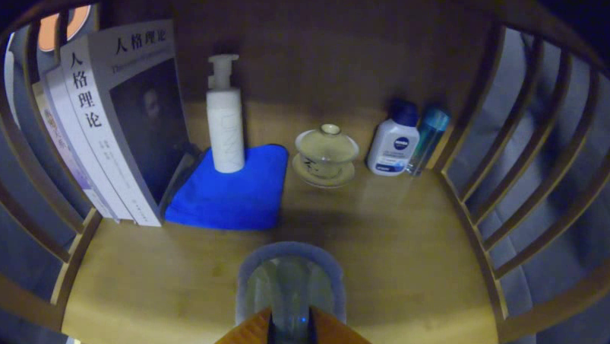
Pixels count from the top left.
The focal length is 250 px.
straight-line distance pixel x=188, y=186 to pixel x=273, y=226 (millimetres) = 123
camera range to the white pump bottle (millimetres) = 285
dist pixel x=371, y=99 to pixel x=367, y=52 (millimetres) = 80
